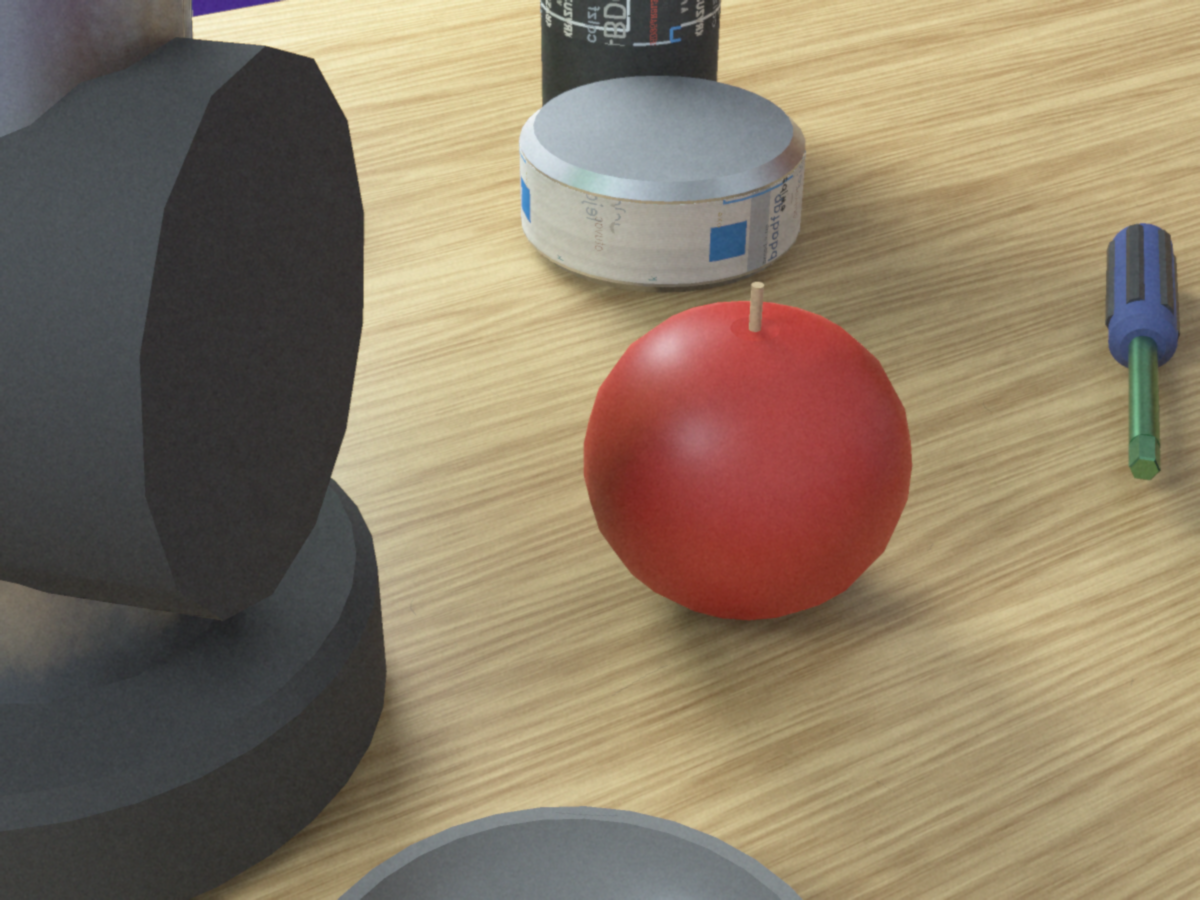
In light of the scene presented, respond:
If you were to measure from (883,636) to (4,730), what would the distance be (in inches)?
7.12

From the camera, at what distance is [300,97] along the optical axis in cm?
28.9

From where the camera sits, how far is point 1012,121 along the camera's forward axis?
602mm

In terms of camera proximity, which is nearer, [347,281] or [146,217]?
[146,217]

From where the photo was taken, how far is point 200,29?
67.1cm

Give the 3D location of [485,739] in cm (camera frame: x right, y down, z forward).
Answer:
(-2.3, 5.8, 34.6)

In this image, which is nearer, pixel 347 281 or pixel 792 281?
pixel 347 281

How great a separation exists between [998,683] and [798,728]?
4.5 cm

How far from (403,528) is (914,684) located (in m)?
0.12

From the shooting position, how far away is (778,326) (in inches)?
13.96

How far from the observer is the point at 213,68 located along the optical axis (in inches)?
10.39

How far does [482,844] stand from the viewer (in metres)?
0.30

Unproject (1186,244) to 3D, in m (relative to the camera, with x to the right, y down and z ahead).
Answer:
(0.179, -0.063, 0.526)

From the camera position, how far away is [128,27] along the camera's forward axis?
262 mm

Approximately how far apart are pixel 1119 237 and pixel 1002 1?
238mm

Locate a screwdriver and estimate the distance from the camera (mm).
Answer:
(1142, 330), 454 mm

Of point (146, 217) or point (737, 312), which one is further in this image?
point (737, 312)

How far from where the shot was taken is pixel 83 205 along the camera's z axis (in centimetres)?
24.7
